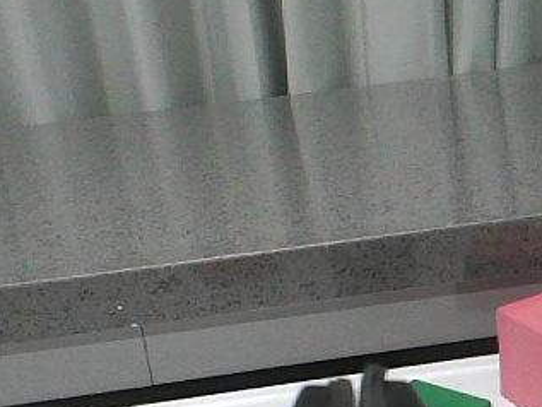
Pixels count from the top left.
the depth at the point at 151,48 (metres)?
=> Approximately 1.015m.
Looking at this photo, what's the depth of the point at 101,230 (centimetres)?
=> Looks like 61.8cm.
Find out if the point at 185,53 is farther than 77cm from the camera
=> Yes.
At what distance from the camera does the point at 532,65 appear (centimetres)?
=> Estimated at 103.6cm.
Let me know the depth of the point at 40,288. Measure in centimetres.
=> Approximately 53.4cm.
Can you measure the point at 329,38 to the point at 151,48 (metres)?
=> It's about 0.210m.
